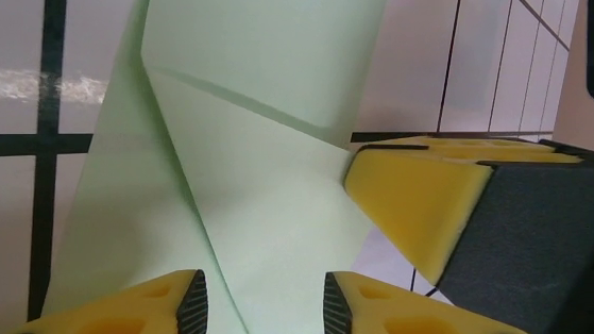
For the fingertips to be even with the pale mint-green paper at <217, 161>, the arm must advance 2.7 centimeters.
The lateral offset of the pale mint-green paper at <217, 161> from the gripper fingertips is 1.3 centimeters to the left.
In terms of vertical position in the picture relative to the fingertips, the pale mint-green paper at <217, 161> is further up.
